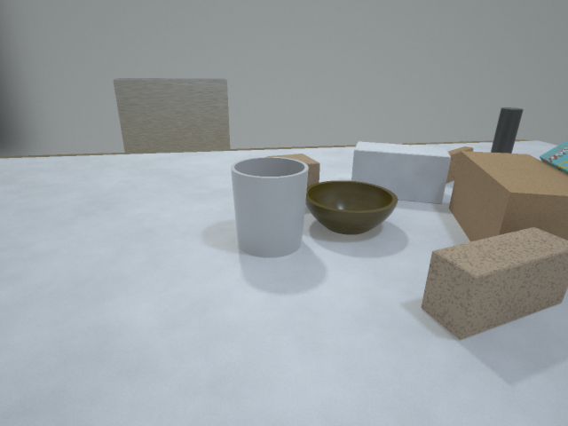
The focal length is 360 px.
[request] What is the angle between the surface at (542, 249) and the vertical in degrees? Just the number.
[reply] 90
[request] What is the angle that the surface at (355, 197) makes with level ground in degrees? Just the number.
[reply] 56
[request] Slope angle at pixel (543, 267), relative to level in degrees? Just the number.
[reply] 90
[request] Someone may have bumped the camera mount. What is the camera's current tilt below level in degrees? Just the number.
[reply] 23
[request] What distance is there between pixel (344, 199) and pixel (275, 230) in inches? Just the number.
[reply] 4
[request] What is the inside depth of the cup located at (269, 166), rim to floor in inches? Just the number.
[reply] 2
